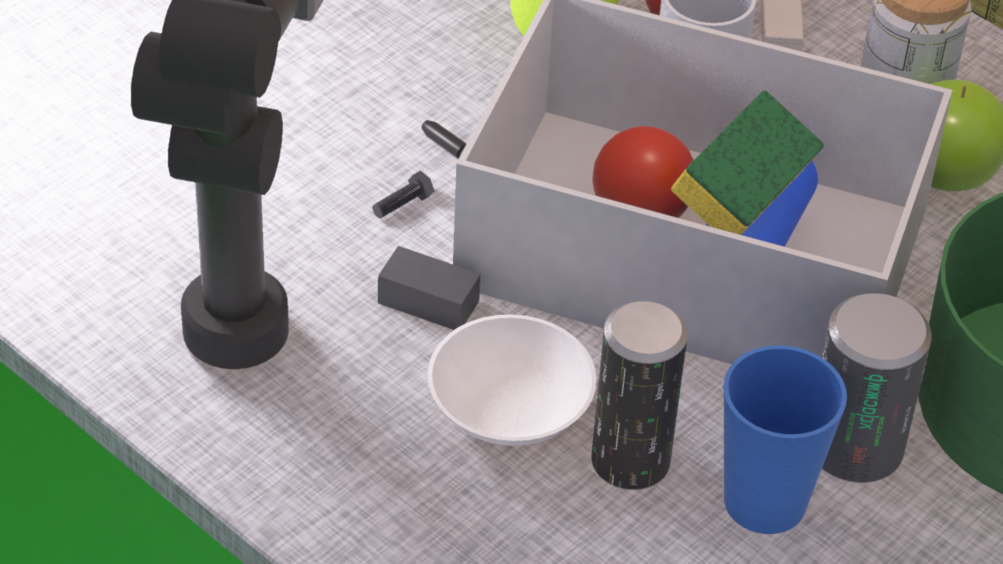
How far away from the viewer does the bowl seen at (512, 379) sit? 174 cm
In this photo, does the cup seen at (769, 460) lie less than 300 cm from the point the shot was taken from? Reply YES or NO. YES
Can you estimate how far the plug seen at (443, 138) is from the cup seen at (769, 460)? 43 cm
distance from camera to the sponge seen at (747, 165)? 174 cm
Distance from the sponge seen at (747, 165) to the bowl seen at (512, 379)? 22 cm
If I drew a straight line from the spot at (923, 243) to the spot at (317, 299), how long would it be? 44 cm
